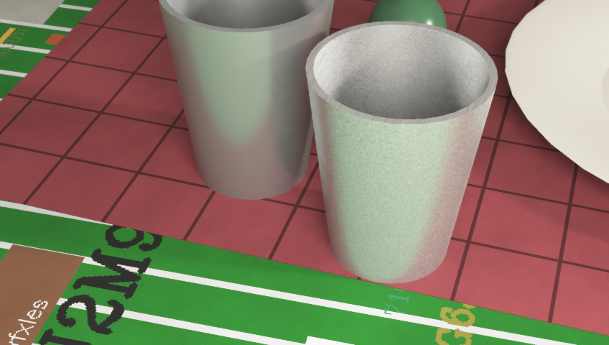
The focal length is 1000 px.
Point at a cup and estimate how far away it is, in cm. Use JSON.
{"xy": [396, 161], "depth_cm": 36.9}
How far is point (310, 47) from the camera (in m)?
0.41
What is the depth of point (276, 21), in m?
0.47
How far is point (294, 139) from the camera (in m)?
0.45
